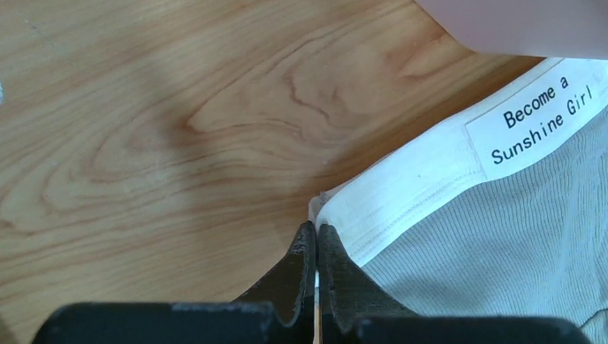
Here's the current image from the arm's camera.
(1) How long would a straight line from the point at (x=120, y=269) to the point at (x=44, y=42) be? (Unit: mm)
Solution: 82
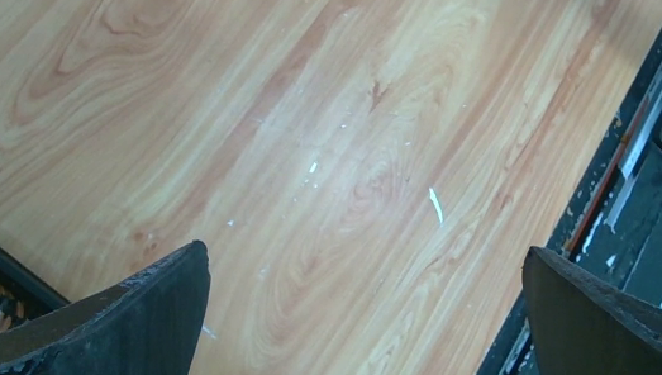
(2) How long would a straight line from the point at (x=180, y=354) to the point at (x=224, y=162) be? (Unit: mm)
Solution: 254
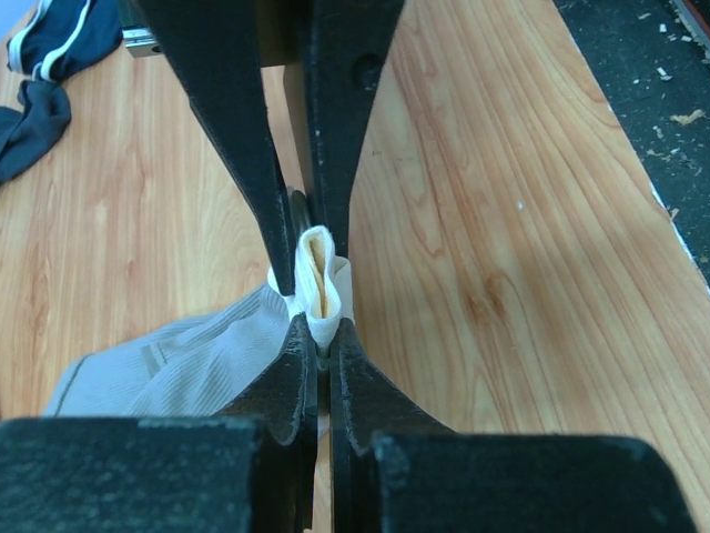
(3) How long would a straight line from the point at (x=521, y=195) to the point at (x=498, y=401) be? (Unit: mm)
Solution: 74
